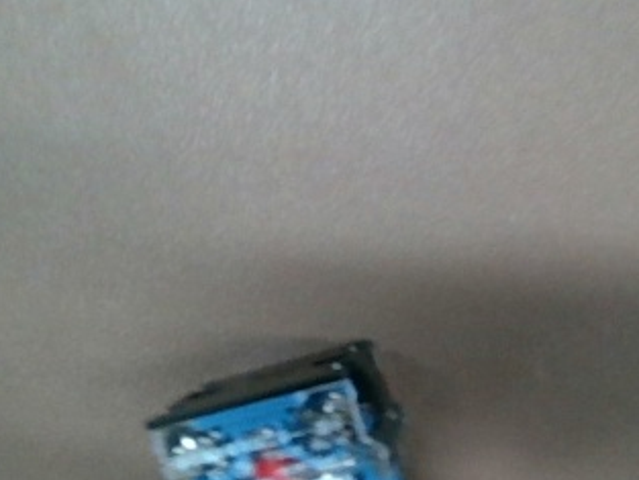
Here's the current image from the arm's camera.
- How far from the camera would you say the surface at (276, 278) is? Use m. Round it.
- about 0.14 meters
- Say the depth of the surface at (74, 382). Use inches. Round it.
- about 6 inches
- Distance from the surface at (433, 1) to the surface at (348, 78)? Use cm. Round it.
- about 2 centimeters
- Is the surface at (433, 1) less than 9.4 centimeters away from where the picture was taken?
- no
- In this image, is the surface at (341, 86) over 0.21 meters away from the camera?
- no
